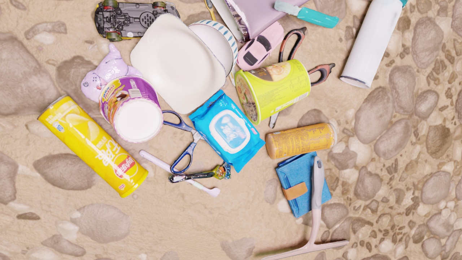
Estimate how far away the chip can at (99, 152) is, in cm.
62.9
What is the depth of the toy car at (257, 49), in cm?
67.6
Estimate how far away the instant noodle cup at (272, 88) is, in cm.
65.4
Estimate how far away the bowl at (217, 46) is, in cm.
63.2
